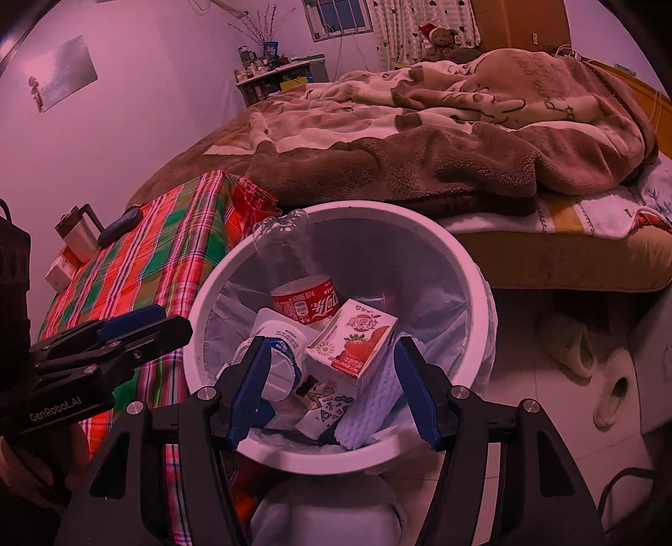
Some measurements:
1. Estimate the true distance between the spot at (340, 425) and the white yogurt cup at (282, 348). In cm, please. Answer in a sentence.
That's roughly 9.1cm.
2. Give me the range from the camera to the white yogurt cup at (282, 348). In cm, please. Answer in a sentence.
The depth is 17.1cm.
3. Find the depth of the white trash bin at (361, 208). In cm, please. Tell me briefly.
Somewhere near 24.8cm.
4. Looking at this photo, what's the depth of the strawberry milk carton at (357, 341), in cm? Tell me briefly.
Roughly 20.0cm.
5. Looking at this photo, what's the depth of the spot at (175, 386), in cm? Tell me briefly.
Looks like 17.2cm.
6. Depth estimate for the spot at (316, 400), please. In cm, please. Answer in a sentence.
I'd say 20.6cm.
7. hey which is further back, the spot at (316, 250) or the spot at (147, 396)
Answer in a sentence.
The spot at (316, 250) is the more distant one.
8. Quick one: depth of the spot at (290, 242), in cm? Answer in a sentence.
The depth is 22.6cm.
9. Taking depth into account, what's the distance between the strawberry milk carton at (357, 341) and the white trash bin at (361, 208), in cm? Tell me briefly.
Approximately 12.8cm.
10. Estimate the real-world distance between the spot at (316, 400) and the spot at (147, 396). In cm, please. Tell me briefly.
15.3cm or so.
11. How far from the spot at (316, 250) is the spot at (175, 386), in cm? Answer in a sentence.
That's roughly 19.9cm.
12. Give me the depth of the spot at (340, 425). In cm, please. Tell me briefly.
Approximately 19.6cm.
